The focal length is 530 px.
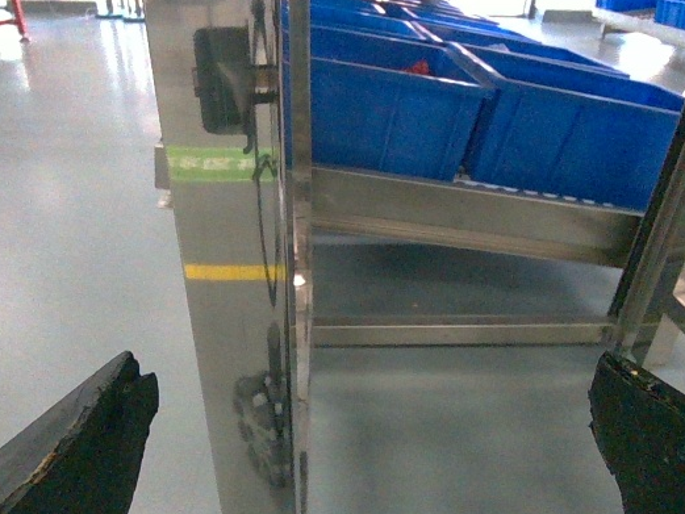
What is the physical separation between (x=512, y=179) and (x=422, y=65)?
0.325m

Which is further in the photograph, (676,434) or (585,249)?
(585,249)

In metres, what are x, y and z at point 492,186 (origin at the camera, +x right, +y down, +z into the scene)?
(0.250, -0.120, 0.899)

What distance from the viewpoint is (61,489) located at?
69mm

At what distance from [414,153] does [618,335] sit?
48.0 centimetres

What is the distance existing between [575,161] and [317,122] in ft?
1.421

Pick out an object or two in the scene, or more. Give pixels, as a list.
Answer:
- steel rack post (228, 257)

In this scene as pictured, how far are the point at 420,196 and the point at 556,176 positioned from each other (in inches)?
9.71

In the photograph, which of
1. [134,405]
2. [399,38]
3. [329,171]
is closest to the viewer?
[134,405]

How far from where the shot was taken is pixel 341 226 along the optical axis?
0.870 metres

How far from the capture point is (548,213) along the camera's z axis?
877mm

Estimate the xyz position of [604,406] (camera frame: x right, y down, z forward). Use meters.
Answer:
(0.047, 0.027, 0.098)

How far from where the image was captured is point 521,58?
3.639 ft

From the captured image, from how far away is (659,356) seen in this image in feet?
2.901

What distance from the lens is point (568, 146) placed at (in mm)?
874

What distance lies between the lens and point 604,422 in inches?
3.85

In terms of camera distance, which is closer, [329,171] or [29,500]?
[29,500]

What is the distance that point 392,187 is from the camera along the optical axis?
0.834 meters
